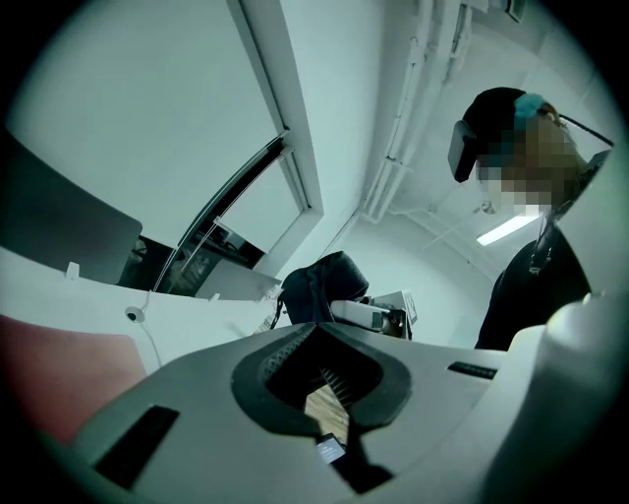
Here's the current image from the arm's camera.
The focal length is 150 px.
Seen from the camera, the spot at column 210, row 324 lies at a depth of 1.7 feet.
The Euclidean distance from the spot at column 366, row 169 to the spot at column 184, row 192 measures 6.3 feet.
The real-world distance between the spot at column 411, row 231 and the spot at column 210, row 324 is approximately 10.1 feet.
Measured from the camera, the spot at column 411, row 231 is 8.2 feet away.
